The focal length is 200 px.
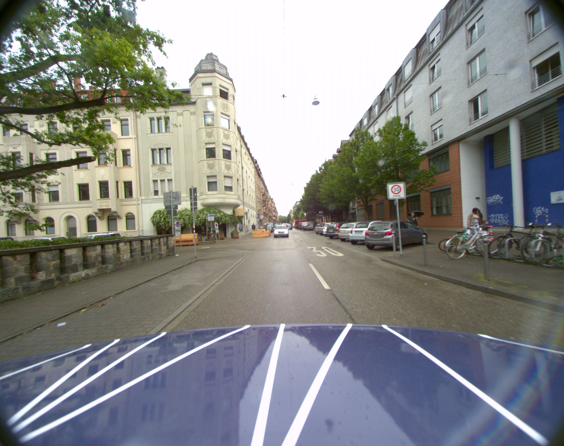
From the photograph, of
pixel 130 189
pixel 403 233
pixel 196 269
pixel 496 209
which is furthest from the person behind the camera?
pixel 130 189

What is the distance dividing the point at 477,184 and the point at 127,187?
3396 centimetres

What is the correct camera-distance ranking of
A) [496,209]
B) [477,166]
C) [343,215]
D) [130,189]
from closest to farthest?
[496,209], [477,166], [130,189], [343,215]

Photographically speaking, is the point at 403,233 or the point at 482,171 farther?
the point at 482,171

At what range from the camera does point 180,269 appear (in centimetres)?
774

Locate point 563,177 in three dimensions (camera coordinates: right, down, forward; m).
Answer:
(14.30, -2.44, 10.10)

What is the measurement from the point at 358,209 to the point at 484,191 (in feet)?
71.5

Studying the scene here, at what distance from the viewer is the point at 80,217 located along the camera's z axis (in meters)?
22.7

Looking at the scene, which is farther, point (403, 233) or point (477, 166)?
point (477, 166)

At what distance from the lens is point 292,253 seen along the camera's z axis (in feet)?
35.7

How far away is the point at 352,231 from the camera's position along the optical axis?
13.3 m

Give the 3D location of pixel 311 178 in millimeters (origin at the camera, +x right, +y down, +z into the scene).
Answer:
(5916, -9718, 41480)

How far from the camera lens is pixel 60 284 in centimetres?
530

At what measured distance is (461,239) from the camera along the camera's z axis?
259 inches

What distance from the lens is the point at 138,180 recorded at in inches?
889

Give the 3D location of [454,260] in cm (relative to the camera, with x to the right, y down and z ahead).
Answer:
(574, 117, 662)

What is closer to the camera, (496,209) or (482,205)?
(496,209)

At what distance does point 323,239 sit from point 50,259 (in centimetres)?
1645

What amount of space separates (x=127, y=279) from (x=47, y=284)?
5.55 feet

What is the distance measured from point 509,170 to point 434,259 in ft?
39.8

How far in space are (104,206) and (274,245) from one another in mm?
20479

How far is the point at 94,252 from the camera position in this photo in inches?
248

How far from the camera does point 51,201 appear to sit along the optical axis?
905 inches
